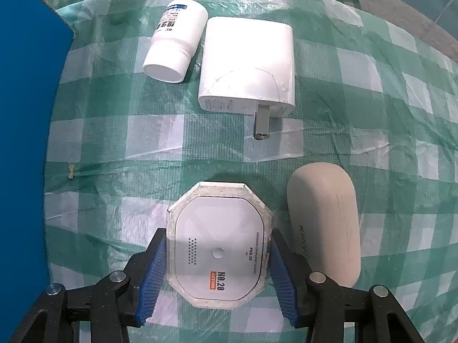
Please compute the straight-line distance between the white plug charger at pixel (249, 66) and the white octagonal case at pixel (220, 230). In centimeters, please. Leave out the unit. 7.8
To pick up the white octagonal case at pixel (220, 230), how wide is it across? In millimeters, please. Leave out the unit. 47
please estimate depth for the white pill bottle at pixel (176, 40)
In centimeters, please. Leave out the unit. 10.1
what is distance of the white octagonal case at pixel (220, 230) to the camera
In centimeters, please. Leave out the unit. 9.9
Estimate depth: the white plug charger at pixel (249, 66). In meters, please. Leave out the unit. 0.097
